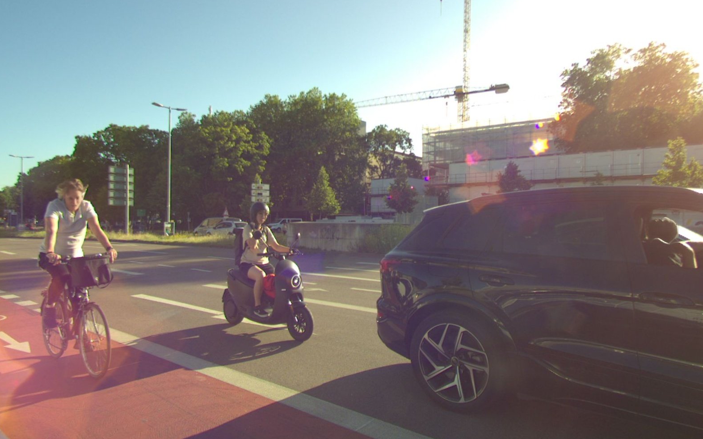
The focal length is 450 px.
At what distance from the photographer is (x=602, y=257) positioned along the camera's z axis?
2730 mm

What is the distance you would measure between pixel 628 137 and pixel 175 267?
1998 inches

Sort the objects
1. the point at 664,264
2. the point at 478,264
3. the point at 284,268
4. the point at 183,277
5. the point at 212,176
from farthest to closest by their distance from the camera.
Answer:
the point at 212,176 → the point at 183,277 → the point at 284,268 → the point at 478,264 → the point at 664,264

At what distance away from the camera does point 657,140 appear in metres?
49.0

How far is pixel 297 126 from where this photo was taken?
78766 millimetres

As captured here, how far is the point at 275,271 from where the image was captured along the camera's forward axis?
5.20 m

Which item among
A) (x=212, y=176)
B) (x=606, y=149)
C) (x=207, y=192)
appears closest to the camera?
(x=606, y=149)

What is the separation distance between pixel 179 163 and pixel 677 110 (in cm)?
6012

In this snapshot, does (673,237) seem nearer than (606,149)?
Yes

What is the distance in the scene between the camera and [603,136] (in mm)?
52918

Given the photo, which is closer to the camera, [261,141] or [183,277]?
[183,277]

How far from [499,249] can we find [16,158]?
5842cm

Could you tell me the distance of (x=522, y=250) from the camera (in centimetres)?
314

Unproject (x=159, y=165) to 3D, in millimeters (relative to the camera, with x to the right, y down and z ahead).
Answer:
(-32031, -8761, 73310)

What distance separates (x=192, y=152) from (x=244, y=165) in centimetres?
1026

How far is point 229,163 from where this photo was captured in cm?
6115

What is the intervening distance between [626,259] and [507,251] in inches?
28.4

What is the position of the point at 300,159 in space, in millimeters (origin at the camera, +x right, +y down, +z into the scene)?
(-8562, -9761, 73861)

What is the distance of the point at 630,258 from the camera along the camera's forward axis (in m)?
2.83

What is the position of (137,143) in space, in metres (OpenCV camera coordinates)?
(-36.05, -12.43, 73.84)

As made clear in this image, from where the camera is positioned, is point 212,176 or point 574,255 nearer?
point 574,255

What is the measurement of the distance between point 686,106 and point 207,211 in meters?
58.5

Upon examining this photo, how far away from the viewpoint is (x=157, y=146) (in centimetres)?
7556
